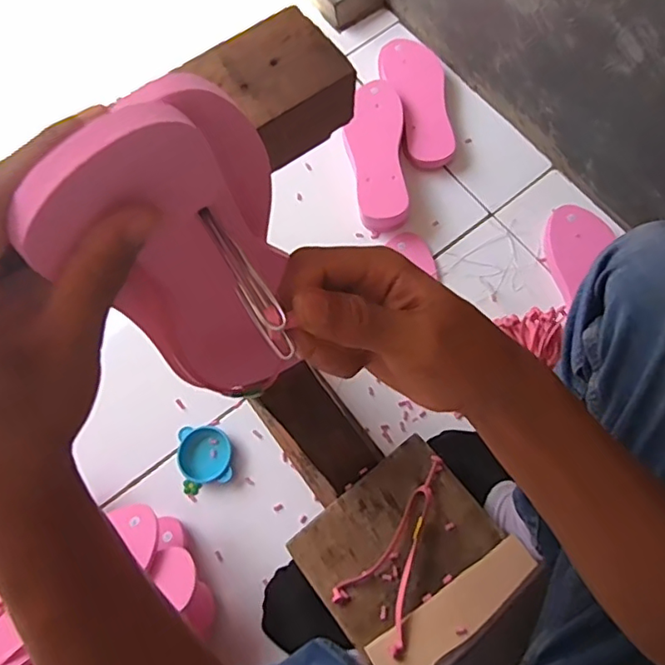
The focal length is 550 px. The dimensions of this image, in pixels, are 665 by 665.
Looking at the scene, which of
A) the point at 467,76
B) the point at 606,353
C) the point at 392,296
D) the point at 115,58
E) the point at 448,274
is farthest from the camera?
the point at 115,58

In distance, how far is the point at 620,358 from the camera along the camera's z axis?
39.0cm

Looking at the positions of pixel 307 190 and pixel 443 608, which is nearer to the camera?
pixel 443 608

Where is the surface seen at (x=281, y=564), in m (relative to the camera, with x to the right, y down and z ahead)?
(-0.062, 0.284, 0.723)

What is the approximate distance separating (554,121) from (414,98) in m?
0.220

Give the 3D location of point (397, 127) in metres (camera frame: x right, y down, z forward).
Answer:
(0.100, -0.317, 0.826)

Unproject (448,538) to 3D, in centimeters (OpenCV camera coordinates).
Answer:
(12.8, 22.4, 63.2)

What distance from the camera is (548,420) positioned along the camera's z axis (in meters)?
0.286

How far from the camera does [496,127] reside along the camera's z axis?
86.9cm

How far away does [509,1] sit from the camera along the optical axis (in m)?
0.717

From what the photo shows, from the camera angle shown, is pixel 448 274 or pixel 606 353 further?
pixel 448 274

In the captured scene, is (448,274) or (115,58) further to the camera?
(115,58)

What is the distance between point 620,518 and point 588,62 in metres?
0.604

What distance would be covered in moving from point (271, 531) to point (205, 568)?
9.0 cm

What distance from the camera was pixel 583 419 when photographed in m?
0.295

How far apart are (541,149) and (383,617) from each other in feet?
2.283

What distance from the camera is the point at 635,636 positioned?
1.158ft

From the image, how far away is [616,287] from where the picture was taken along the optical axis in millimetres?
383

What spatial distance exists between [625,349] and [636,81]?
431 millimetres

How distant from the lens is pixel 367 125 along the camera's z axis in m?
0.834

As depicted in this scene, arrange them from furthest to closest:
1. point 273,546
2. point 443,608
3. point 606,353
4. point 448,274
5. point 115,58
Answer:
point 115,58 → point 448,274 → point 273,546 → point 443,608 → point 606,353

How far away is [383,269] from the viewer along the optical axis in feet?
0.810

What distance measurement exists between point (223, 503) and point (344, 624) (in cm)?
22.3
